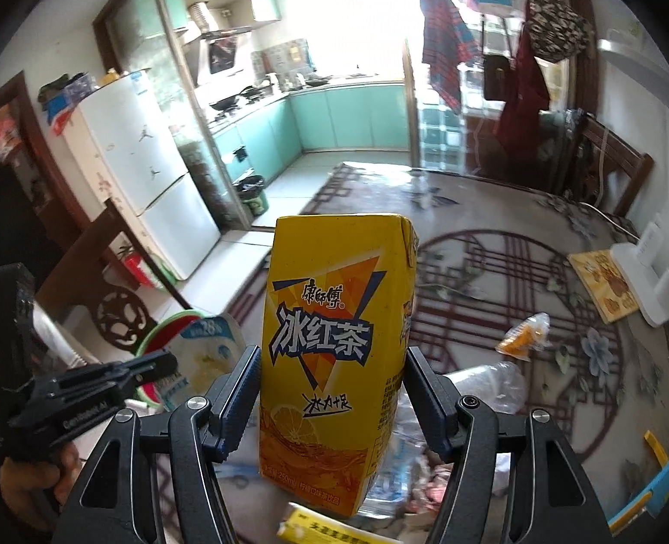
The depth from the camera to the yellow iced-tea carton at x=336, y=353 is 9 cm.
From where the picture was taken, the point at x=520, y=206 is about 47 cm away.
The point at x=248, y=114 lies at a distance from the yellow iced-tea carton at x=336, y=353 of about 243 cm.
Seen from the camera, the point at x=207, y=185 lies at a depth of 178 cm.
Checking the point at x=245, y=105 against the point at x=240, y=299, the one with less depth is the point at x=240, y=299.
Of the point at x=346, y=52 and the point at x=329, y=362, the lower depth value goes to the point at x=329, y=362.
